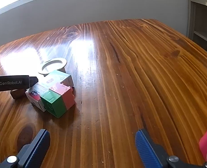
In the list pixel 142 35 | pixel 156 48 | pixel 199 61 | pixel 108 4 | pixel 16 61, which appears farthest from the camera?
pixel 108 4

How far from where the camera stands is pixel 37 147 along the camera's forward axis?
0.080 metres

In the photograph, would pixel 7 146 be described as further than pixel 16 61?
No

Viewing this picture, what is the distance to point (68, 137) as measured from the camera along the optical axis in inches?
6.54

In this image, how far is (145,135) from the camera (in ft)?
0.322

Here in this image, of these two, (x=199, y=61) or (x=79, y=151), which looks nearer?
(x=79, y=151)

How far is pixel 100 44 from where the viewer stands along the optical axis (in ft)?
1.323

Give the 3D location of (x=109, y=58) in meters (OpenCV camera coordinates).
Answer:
(0.016, -0.060, 0.325)

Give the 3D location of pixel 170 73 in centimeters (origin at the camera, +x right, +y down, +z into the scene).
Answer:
(13.7, -2.4, 25.9)

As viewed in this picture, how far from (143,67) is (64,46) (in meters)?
0.265

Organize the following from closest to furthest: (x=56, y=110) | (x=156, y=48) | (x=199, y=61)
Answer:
(x=56, y=110) → (x=199, y=61) → (x=156, y=48)

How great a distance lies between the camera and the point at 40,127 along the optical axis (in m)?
0.181

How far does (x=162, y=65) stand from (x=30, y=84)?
0.878 feet

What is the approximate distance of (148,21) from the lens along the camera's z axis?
625 millimetres

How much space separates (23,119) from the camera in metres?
0.194

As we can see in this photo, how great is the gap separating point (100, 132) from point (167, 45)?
0.333m

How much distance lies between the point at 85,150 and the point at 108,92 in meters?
0.106

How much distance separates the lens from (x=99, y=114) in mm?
193

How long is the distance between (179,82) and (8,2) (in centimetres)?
159.6

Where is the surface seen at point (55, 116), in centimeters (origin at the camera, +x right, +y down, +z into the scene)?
(-7.0, 4.7, 19.1)

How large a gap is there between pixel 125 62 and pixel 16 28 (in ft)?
4.272

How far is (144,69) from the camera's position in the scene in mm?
277

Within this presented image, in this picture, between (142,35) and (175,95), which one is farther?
(142,35)
